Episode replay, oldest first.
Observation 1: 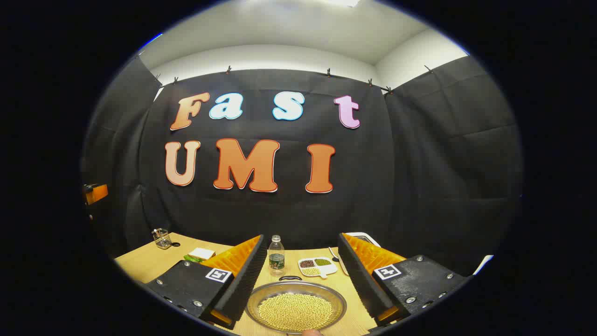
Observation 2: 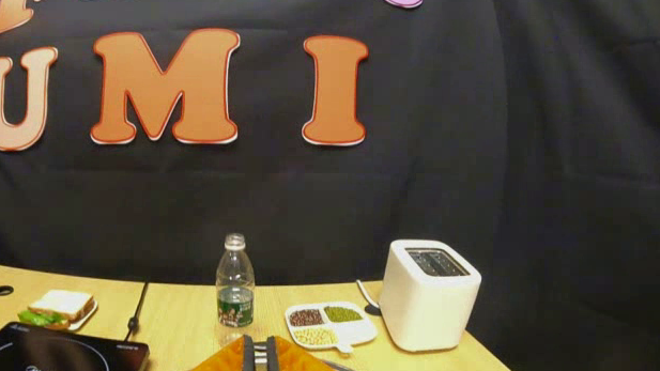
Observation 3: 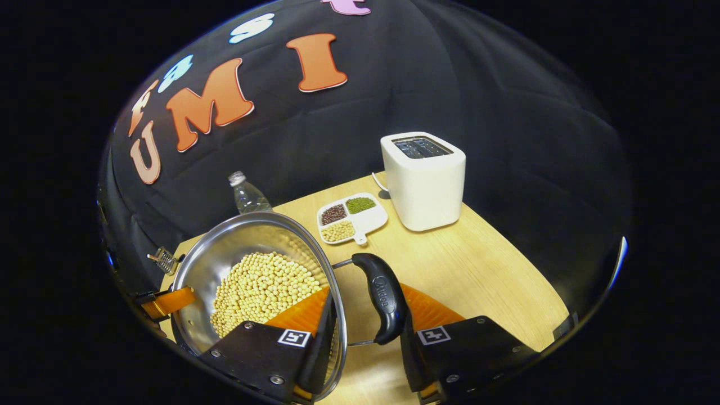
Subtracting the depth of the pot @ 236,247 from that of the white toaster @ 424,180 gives 54 mm.
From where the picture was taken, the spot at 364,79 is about 474 mm away.
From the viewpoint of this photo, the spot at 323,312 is 93 mm away.
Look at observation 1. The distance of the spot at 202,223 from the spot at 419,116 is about 1580 mm.
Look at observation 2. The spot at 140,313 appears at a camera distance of 546 mm.
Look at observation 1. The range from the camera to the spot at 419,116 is 719 mm.
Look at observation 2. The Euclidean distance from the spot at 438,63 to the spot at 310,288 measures 759 mm.
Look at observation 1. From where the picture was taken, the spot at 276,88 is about 813 mm away.
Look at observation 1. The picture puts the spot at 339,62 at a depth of 1175 mm.
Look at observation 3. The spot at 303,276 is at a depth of 184 mm.
